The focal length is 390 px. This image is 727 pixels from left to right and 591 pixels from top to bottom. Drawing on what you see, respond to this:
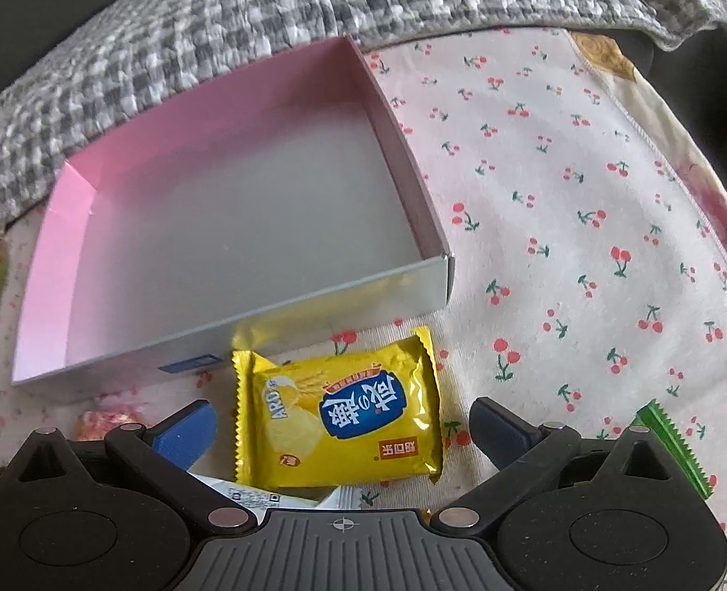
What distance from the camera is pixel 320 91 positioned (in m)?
0.259

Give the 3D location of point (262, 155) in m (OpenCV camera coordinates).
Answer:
(-0.068, -0.095, 0.249)

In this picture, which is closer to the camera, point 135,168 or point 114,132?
point 114,132

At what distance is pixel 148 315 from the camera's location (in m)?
0.212

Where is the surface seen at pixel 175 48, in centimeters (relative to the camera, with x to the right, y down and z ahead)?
(-15.4, -20.9, 25.4)

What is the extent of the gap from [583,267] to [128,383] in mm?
247

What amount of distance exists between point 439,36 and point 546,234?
195 millimetres

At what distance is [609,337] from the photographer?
0.159 metres

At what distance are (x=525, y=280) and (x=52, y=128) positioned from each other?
410 millimetres

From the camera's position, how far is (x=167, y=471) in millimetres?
67

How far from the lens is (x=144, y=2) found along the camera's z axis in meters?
0.374

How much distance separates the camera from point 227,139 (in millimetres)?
265

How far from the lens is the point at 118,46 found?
0.269 meters

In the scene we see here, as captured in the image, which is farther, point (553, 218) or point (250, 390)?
point (553, 218)

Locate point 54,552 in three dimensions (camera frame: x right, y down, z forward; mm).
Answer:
(-46, 38, 35)

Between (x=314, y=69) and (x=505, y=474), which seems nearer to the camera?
(x=505, y=474)

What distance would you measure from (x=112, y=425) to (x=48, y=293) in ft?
0.398

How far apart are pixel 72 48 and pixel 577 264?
0.711m

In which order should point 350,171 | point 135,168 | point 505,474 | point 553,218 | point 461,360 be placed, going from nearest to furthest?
point 505,474 → point 461,360 → point 553,218 → point 350,171 → point 135,168

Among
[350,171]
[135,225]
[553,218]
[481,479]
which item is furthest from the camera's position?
[135,225]

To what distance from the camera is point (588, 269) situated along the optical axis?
176mm

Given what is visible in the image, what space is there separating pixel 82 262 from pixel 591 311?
33.5 cm

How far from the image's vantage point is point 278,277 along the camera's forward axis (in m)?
0.205
